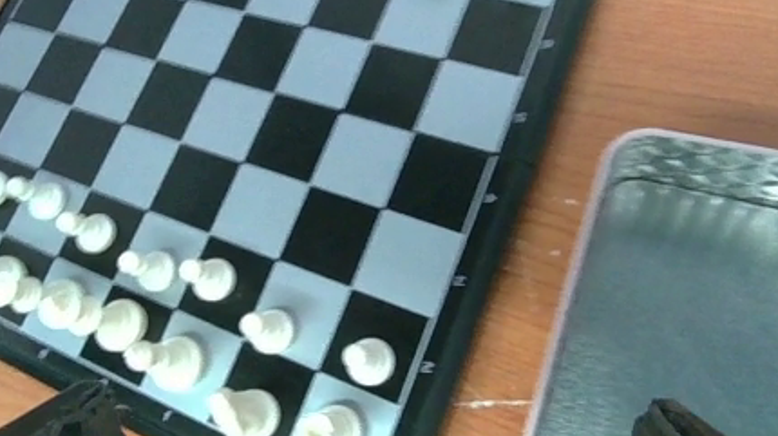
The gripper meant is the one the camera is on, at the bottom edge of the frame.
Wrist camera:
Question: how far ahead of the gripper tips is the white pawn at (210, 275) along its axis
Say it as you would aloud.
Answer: six inches

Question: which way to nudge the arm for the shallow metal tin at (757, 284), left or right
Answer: right

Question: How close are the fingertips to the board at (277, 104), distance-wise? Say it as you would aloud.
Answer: eight inches

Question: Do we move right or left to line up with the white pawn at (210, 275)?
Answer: left

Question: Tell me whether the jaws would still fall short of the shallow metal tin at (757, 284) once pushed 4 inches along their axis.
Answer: yes

